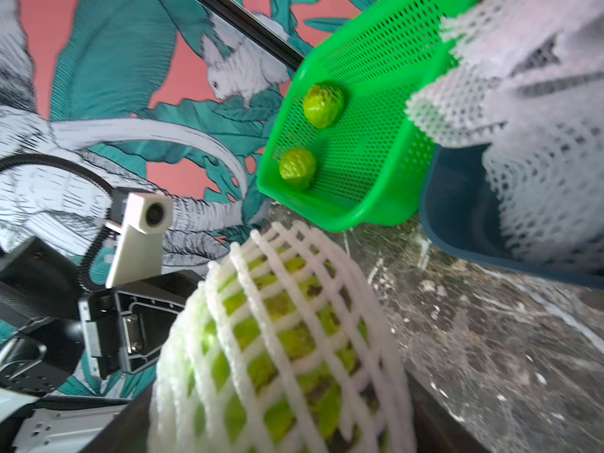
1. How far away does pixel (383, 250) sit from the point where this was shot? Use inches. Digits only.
13.0
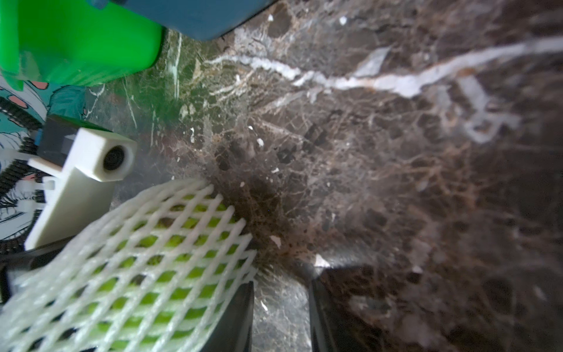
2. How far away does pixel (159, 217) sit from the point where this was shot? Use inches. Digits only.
4.0
